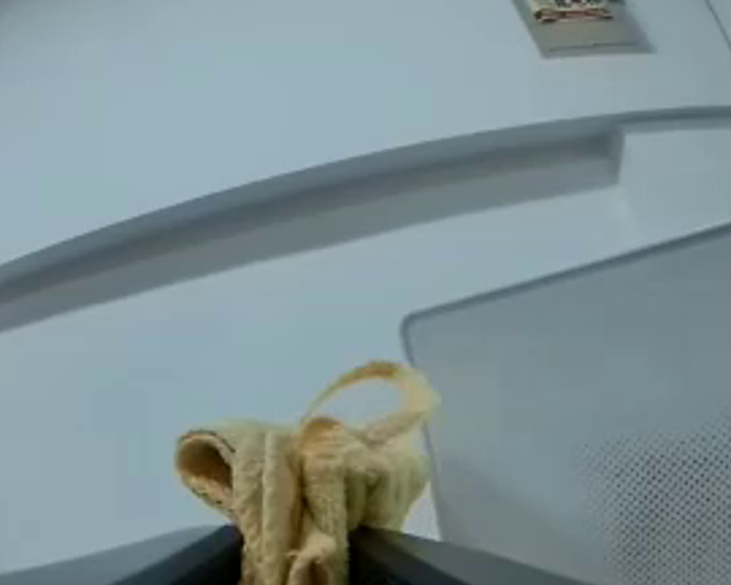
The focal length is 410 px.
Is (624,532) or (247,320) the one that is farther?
(247,320)

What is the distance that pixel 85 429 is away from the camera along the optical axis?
1.037 m

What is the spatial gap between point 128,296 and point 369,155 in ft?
2.648

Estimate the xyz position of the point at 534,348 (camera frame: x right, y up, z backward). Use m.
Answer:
(0.055, -0.017, -0.128)

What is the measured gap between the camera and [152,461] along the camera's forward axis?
3.363ft

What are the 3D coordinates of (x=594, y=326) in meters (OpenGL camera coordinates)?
(0.070, -0.009, -0.119)

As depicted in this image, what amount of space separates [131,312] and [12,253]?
42.4cm

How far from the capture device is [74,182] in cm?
99.5

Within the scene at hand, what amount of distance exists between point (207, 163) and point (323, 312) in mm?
504

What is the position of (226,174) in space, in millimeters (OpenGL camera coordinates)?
(-352, 309, -1000)

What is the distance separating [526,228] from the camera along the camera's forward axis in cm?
113.7

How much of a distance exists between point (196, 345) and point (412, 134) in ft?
2.673

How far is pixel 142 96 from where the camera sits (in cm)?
103.8

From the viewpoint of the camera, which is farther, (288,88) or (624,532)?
(288,88)

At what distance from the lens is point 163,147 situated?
101.2 centimetres

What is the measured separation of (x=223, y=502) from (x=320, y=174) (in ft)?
3.389

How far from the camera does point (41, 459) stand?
101.8 centimetres

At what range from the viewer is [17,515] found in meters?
0.982

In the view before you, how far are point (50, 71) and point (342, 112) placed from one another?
1024 millimetres

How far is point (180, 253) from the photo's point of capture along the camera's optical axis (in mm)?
1125

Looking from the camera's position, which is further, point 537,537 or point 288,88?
point 288,88
